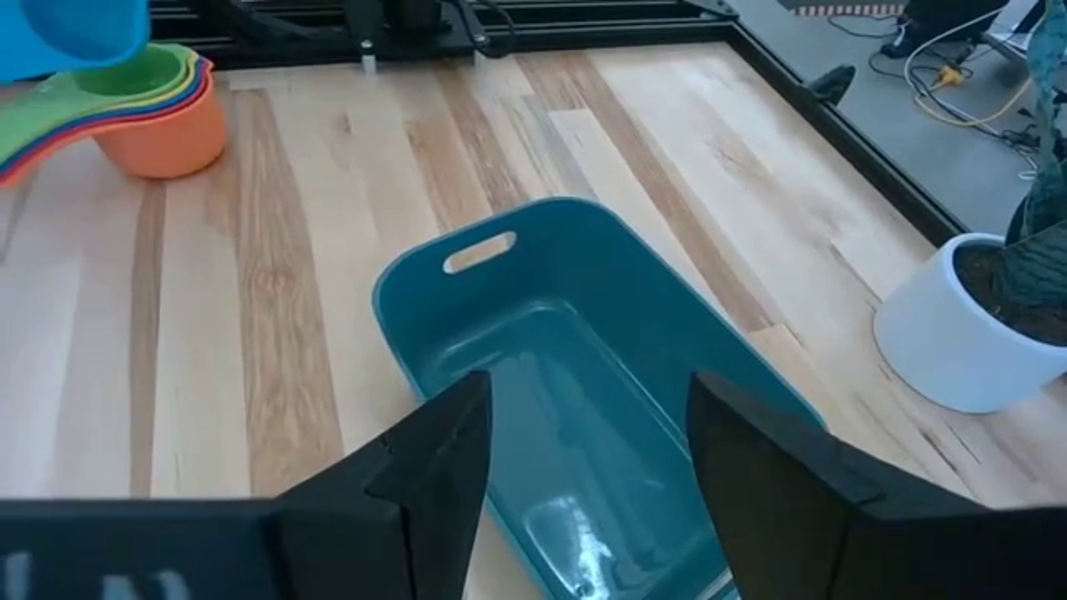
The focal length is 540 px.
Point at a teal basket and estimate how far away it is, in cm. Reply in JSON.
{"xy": [572, 315], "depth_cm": 35.6}
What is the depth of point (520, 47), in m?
0.568
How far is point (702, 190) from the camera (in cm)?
47.0
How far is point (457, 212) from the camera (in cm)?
41.3
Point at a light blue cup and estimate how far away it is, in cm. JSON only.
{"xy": [60, 34], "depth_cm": 31.0}
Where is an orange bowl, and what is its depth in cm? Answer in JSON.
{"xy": [160, 149], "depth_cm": 37.1}
